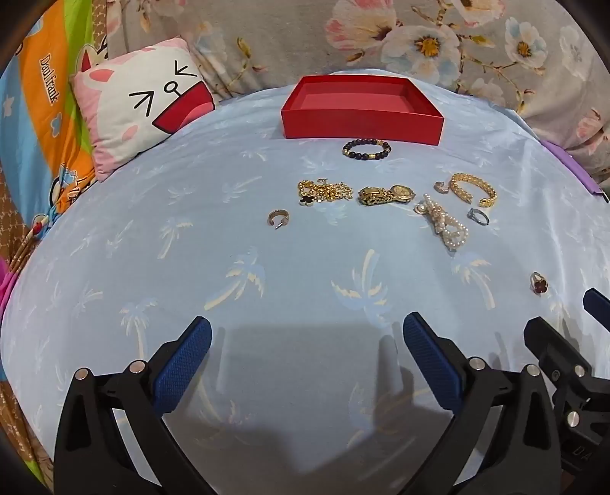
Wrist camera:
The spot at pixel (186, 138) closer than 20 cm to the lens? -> nope
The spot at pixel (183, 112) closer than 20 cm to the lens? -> nope
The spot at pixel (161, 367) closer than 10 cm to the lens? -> yep
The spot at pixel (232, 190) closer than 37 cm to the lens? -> yep
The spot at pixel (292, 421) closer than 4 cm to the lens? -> nope
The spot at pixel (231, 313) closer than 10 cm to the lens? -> nope
